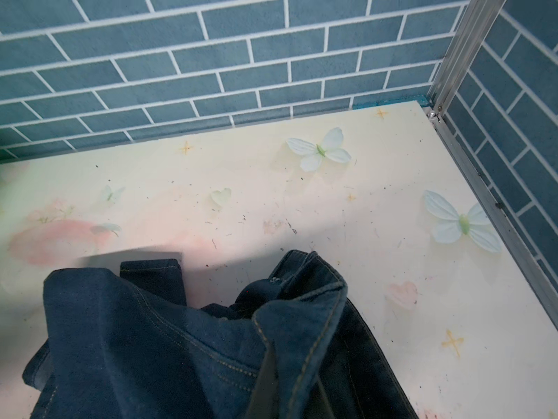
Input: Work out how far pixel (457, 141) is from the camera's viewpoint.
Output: ~47.0 cm
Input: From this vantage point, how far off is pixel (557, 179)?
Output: ~31.0 cm
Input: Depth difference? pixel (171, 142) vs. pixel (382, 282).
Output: ~16.3 cm
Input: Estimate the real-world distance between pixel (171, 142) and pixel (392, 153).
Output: ~41.5 cm
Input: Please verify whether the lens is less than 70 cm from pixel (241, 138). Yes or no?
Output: yes
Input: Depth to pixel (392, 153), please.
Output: ~41.0 cm
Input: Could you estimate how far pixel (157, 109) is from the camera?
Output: ~45.7 cm
